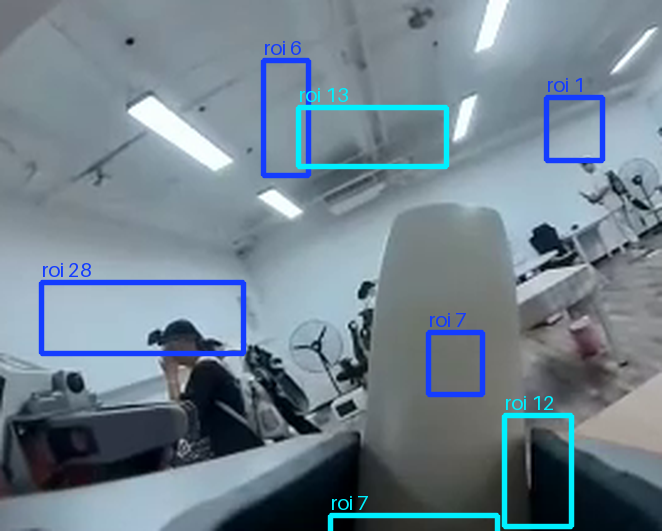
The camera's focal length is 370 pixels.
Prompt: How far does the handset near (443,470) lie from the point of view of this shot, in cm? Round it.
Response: Approx. 8 centimeters.

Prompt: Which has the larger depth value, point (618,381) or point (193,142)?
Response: Point (193,142).

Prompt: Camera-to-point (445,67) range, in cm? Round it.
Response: Approx. 423 centimeters.

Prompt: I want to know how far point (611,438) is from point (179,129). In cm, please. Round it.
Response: Approx. 290 centimeters.

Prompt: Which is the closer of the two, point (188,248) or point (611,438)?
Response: Point (611,438).

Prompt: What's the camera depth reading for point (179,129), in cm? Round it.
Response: Approx. 259 centimeters.

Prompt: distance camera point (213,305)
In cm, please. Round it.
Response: Approx. 508 centimeters.

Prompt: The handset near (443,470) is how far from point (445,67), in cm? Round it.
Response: Approx. 507 centimeters.

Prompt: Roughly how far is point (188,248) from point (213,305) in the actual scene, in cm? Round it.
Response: Approx. 82 centimeters.

